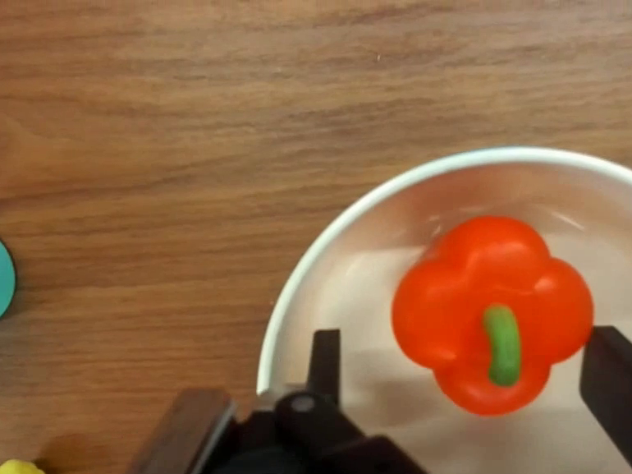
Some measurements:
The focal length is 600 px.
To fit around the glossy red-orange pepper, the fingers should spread 4.8 cm.
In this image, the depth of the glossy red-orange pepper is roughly 16.4 cm.
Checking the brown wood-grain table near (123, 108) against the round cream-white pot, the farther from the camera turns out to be the brown wood-grain table.
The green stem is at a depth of 15.3 cm.
